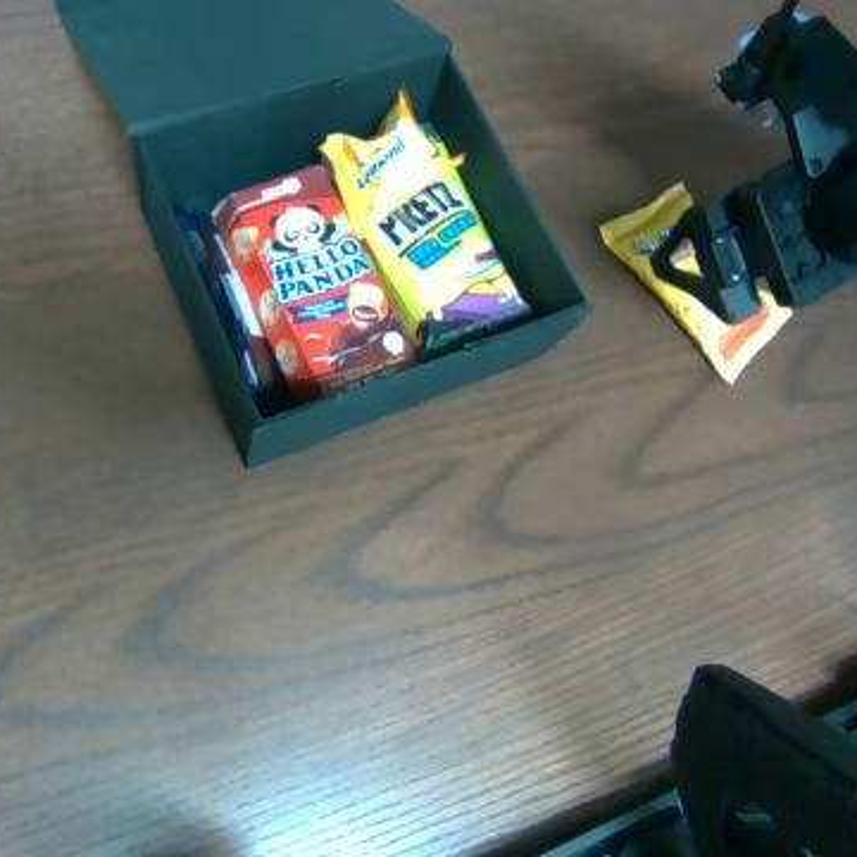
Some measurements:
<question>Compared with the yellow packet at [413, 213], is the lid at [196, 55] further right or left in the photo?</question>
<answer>Left.</answer>
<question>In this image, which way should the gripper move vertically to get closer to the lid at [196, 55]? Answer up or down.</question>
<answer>Up.</answer>
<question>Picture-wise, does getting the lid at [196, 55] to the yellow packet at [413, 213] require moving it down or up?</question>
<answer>Down.</answer>
